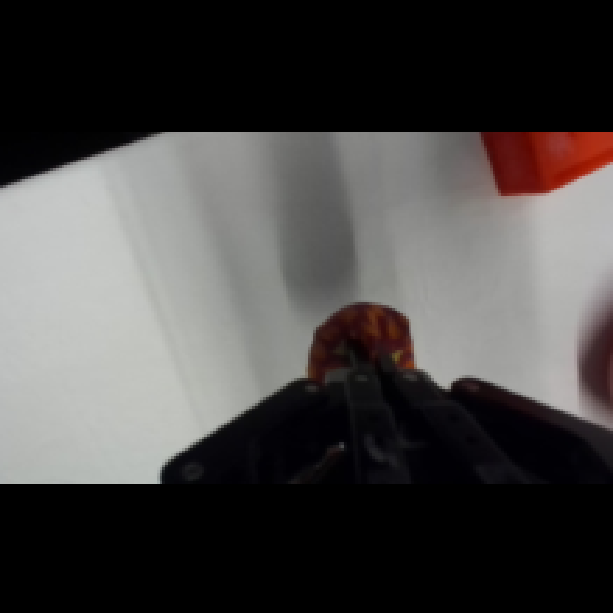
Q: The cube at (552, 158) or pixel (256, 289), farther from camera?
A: pixel (256, 289)
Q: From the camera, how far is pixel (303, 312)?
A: 28.3 centimeters
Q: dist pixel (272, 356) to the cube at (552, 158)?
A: 23.9 centimeters
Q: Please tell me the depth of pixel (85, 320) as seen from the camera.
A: 28.9 centimeters
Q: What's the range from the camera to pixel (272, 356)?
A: 29.4 centimeters
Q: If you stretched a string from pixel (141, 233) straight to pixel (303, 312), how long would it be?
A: 14.4 centimeters
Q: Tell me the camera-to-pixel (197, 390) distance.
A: 30.3 centimeters
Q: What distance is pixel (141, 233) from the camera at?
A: 27.1 centimeters
